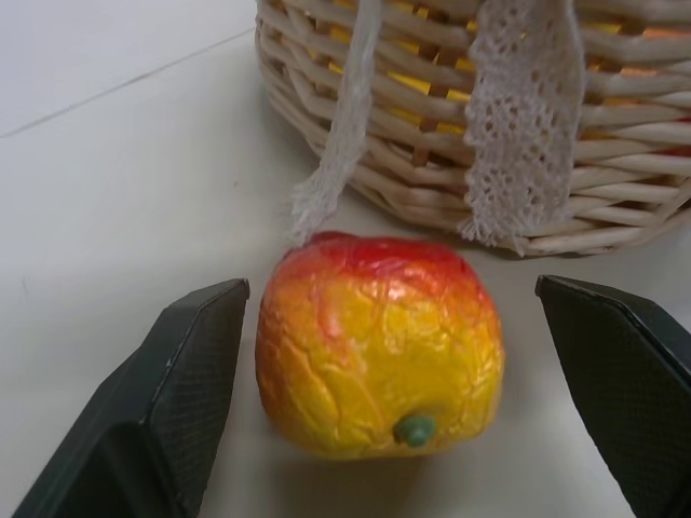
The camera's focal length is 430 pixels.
<question>How far back from the lens is the fruit (centimeters)? Tell me briefly.</question>
<answer>About 7.3 cm from the camera.</answer>
<question>Teleop here, how wide is the fruit so I can set the jaws (centimeters)? Tell me briefly.</question>
<answer>About 4.8 cm across.</answer>
